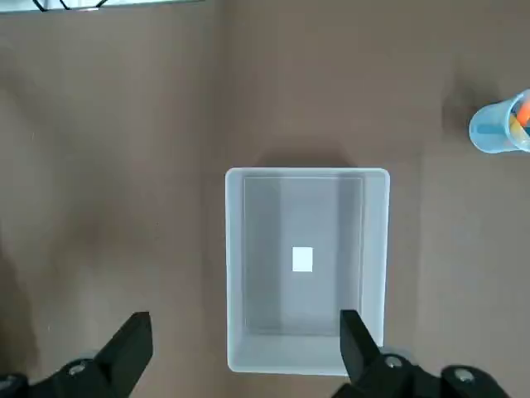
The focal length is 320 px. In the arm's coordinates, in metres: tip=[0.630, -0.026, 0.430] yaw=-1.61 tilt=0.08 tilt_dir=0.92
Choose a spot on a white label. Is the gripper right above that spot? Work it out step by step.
White label: pixel (302, 259)
Spot straight below the gripper: (277, 213)
Offset right in the picture ≈ 0.045 m
Offset up in the picture ≈ -0.083 m
Picture right, in the arm's axes = (cos(yaw), sin(yaw)) = (cos(-1.61), sin(-1.61)) = (-0.039, -0.999)
Picture up, in the arm's axes = (-sin(yaw), cos(yaw)) = (0.999, -0.039)
Move = offset right · picture right + offset up · picture up = 0.045 · (-0.039, -0.999) + (-0.083) · (0.999, -0.039) = (-0.085, -0.042) m
Goal = tip + move = (0.630, -0.026) + (-0.085, -0.042) = (0.545, -0.068) m
Distance to move = √((-0.085)² + (-0.042)²) = 0.095 m
Lined up (within 0.02 m)? 0.095 ≥ 0.02, so no
